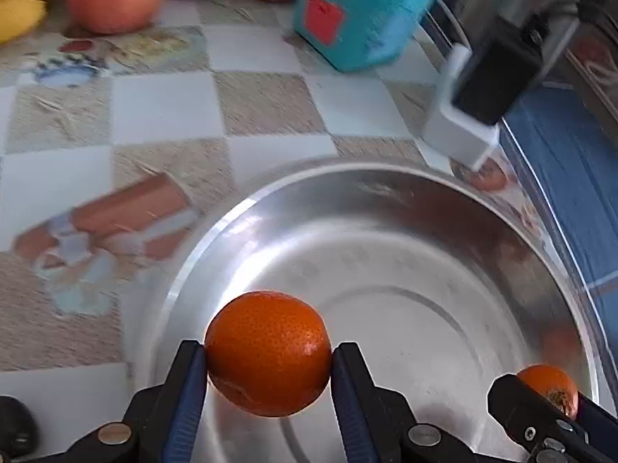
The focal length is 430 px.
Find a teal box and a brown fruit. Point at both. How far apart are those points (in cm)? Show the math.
Teal box: pixel (363, 1), depth ≈ 25.0 cm
Brown fruit: pixel (265, 344), depth ≈ 11.5 cm
Offset in the image plane ≈ 19.7 cm
Depth offset = 25.0 − 11.5 = 13.5 cm
Total distance = √(offset in the image plane² + depth offset²) = √(19.7² + 13.5²) = 23.9 cm
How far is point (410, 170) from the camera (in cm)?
22.2
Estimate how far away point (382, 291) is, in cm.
22.1
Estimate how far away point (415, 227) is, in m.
0.234
